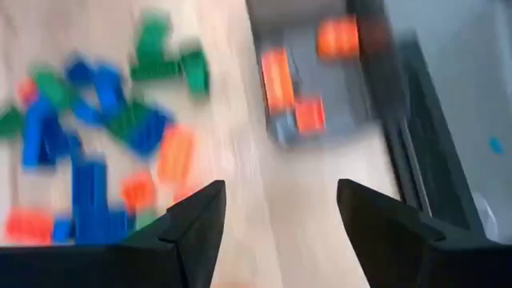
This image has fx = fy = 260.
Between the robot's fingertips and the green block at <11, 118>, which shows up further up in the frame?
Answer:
the green block at <11, 118>
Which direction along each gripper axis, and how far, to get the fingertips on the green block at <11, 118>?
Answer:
0.343 m left, 0.032 m down, 0.240 m forward
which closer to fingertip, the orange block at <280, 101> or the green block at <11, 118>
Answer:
orange block
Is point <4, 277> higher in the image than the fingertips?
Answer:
no
